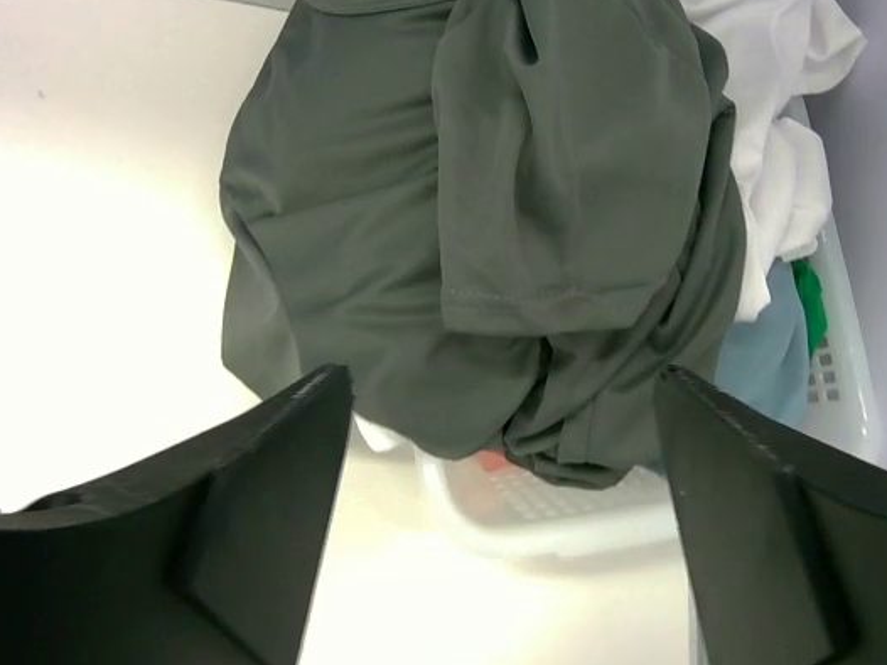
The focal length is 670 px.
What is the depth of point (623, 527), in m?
0.326
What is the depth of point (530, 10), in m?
0.270
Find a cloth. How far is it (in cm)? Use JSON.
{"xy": [481, 205], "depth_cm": 25.9}
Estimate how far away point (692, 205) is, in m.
0.296
